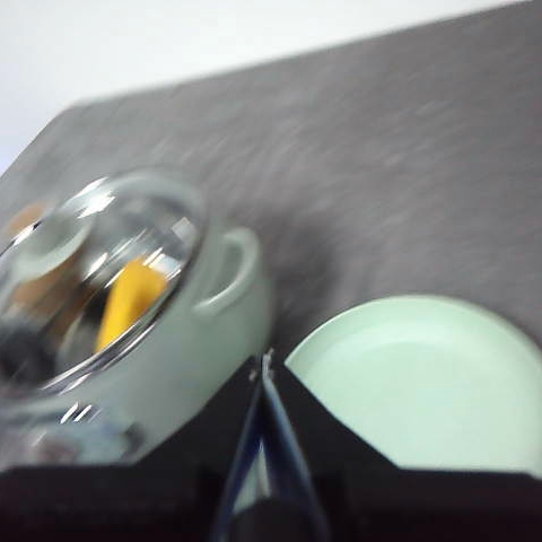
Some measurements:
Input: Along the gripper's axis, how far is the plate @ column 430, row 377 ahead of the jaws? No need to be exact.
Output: Measured along the approach axis, the fingertips are short of the plate @ column 430, row 377 by 20 cm.
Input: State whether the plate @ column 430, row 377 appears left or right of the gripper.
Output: To line up with the plate @ column 430, row 377, the gripper must shift right.
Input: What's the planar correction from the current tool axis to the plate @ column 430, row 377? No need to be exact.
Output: The alignment correction needed for the plate @ column 430, row 377 in the gripper's frame is 12 cm right and 13 cm down.
